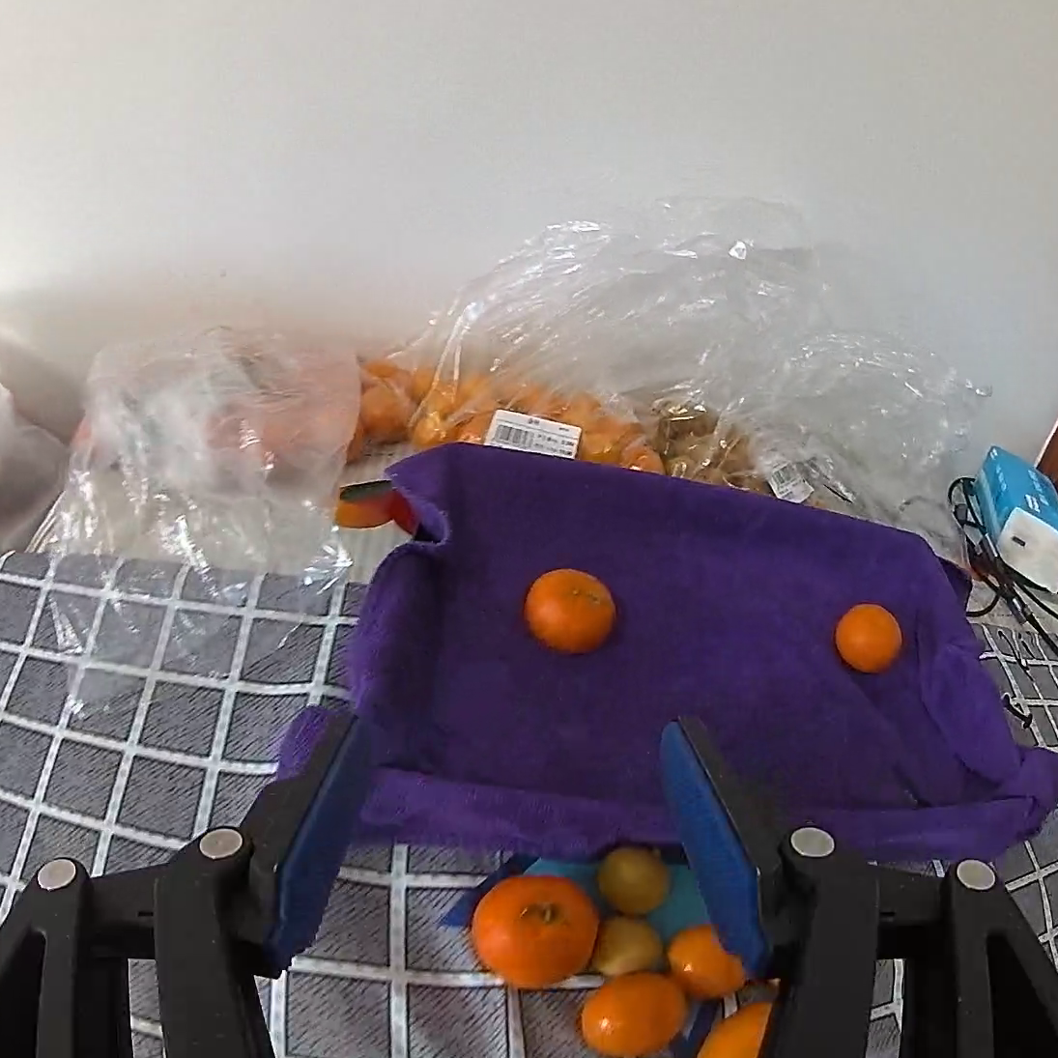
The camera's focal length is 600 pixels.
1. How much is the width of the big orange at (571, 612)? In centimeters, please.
Approximately 4.2 centimeters.
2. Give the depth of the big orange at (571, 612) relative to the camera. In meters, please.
I'd estimate 0.265 meters.
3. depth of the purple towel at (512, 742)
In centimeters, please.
24.3 centimeters, roughly.
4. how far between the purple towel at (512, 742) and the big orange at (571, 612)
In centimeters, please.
roughly 6.4 centimeters
